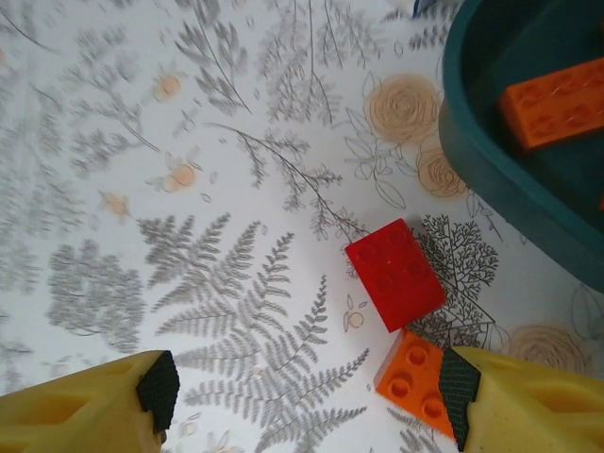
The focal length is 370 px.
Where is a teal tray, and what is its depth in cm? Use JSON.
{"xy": [506, 42], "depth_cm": 19.0}
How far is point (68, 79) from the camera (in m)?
0.232
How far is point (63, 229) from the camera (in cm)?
21.8
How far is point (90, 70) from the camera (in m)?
0.231
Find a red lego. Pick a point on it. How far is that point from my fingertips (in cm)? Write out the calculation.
Where the fingertips would meet: pixel (309, 366), depth ≈ 9.3 cm
Red lego: pixel (397, 276), depth ≈ 17.2 cm
Ahead = object depth - fingertip depth = 17.2 - 9.3 = 7.9 cm
Right of the fingertips ≈ 4.2 cm
Down from the fingertips ≈ -1.2 cm
Total distance = √(ahead² + right² + down²) = √(7.9² + 4.2² + (-1.2)²) = 9.0 cm
